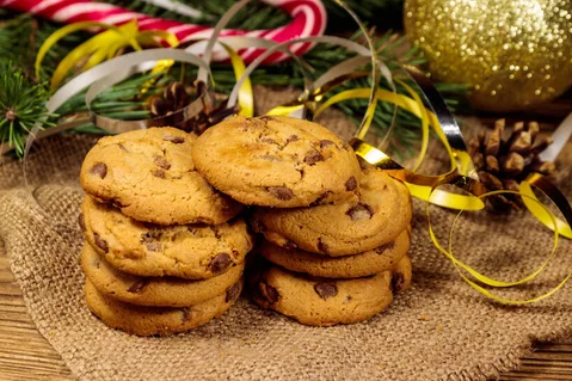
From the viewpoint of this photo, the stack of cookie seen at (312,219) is 16.0 in away.
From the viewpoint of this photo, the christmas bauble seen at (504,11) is 19.9 in away.
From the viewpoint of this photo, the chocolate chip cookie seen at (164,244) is 15.8 in away.
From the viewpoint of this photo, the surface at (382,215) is 16.4 in away.
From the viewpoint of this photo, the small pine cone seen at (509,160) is 18.8 in away.
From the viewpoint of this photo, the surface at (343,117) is 21.1 in away.
